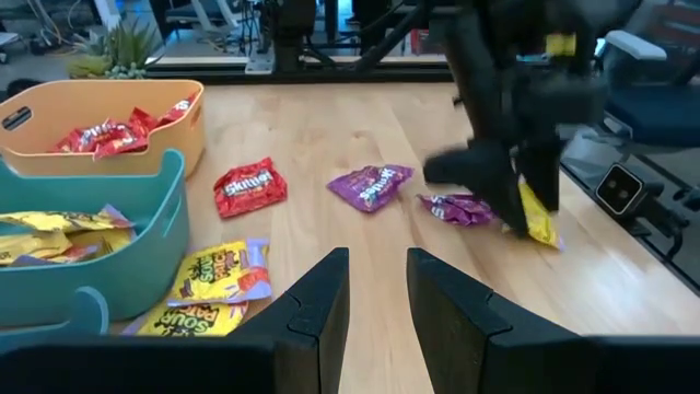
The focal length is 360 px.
the purple crinkly candy packet seen at (368, 187)_width = 85 millimetres.
the yellow candy packet seen at (205, 319) observed depth = 260 millimetres.
the orange bin distance from lens = 446 millimetres.
